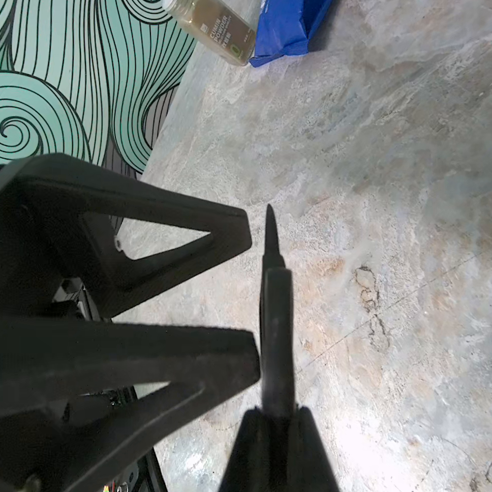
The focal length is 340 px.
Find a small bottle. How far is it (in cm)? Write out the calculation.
Position in the image: (204, 16)
Edge pixels: (195, 37), (222, 2)
Span in the image = √((222 - 195)² + (37 - 2)²) = 44 px
Physical span ≈ 4.6 cm
Depth = focal length · physical span / span in the image = 340 · 4.6 / 44 = 35.5 cm
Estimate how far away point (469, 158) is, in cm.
20.6
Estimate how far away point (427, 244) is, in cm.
21.4
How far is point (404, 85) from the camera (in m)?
0.25
